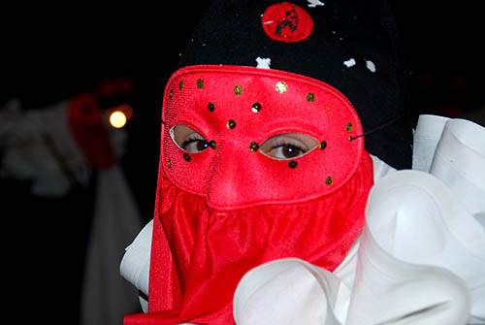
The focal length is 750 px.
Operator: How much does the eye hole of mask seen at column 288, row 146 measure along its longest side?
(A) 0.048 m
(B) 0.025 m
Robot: (A) 0.048 m
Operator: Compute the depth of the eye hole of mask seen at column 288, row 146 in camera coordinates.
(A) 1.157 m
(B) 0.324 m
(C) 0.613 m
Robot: (C) 0.613 m
